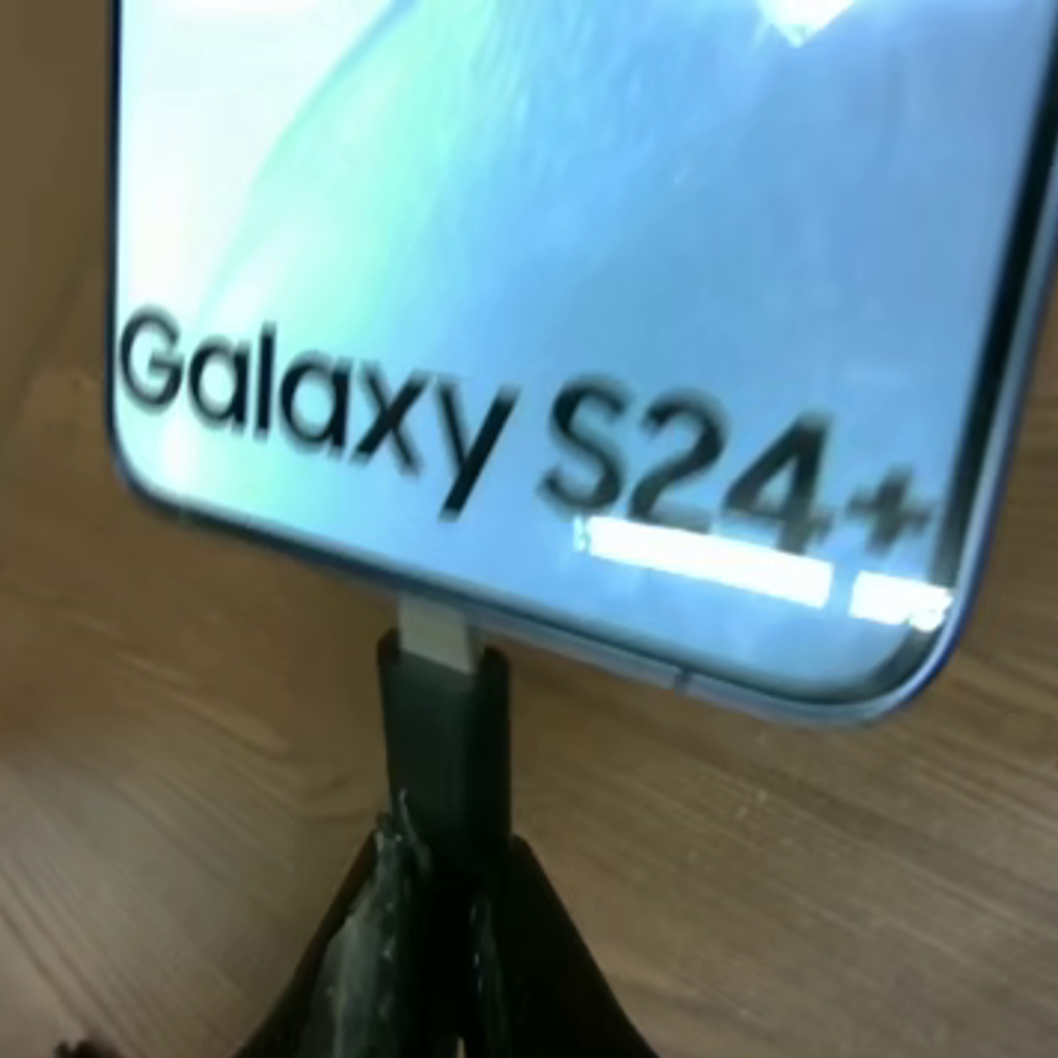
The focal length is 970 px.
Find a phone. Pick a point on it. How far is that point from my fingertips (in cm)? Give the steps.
Where the fingertips would meet: at (473, 885), depth: about 9.5 cm
Phone: at (581, 271), depth: about 6.6 cm
Forward = object depth - fingertip depth = 6.6 - 9.5 = -2.9 cm
Right of the fingertips: about 0.7 cm
Down from the fingertips: about -5.3 cm
Distance = sqrt(forward^2 + right^2 + down^2) = sqrt((-2.9)^2 + 0.7^2 + (-5.3)^2) = 6.1 cm
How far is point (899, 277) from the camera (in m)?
0.059
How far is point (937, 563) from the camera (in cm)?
6.0
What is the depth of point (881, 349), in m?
0.060
